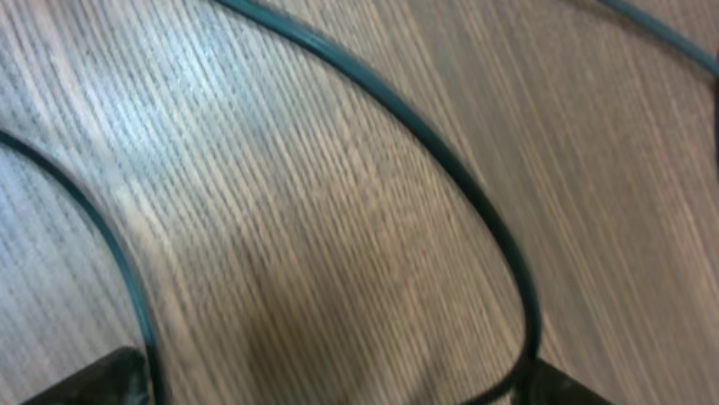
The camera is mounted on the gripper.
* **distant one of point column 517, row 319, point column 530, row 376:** Point column 517, row 319.
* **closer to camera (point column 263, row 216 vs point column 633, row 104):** Point column 263, row 216.
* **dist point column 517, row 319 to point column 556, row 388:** 8.2 centimeters.
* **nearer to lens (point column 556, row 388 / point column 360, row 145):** Point column 556, row 388.
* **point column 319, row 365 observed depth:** 14.2 centimeters.
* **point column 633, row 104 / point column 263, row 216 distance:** 14.1 centimeters.
